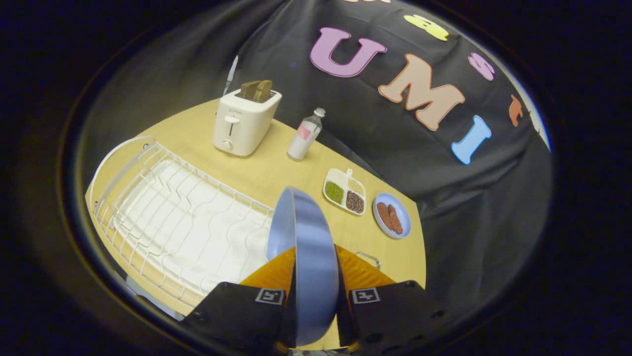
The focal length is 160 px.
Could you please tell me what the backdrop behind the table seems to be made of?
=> It seems to be made of dark fabric.
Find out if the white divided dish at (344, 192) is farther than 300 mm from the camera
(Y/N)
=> Y.
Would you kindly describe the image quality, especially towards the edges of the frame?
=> It is a wide fisheye view with curved distortion and black, darkened edges.
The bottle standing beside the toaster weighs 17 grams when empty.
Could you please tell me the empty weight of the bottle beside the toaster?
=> 17 grams
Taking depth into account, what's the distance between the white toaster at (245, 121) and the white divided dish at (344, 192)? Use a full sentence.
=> A string stretched from the white toaster at (245, 121) to the white divided dish at (344, 192) would measure 358 mm.
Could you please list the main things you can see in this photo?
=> There is a toaster with bread, a bottle, a divided dish, a plate of brown food, a dish rack, a bluish dish in the gripper, and large colorful letters on dark cloth.
